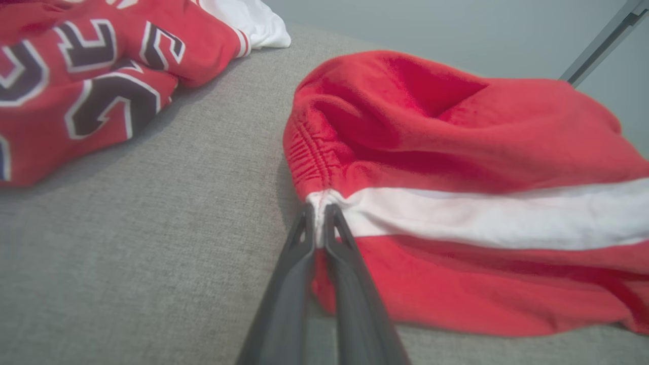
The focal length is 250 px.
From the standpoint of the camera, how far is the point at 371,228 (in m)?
0.12

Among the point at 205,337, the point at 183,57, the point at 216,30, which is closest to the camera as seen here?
the point at 205,337

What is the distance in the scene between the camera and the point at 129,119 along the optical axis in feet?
0.41

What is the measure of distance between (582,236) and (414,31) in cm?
59.6

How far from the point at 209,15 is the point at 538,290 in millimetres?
291

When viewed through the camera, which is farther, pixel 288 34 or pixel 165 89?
pixel 288 34

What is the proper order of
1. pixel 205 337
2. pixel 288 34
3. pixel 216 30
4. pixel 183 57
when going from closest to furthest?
pixel 205 337, pixel 183 57, pixel 216 30, pixel 288 34

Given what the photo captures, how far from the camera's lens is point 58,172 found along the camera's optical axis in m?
0.12

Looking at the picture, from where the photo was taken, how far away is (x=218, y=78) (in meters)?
0.18

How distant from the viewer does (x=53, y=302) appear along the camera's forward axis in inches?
3.52

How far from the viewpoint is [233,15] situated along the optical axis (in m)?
0.23

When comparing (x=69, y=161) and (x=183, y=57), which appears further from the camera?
(x=183, y=57)

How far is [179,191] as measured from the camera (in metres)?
0.12

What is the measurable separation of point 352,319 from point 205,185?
0.10m

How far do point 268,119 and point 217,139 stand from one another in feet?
0.12

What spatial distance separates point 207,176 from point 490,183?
146 mm

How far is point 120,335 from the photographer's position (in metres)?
0.09

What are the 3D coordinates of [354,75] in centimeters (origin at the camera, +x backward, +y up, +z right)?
(-11.1, 5.2, 1.3)

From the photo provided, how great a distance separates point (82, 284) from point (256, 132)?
0.11 meters

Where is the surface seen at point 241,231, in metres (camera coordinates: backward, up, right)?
(-0.118, -0.018, -0.039)

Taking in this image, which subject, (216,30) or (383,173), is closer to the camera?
(383,173)

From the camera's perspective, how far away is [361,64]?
0.11m

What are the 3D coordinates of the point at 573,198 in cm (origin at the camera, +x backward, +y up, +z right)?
(-12.3, -0.3, 12.8)
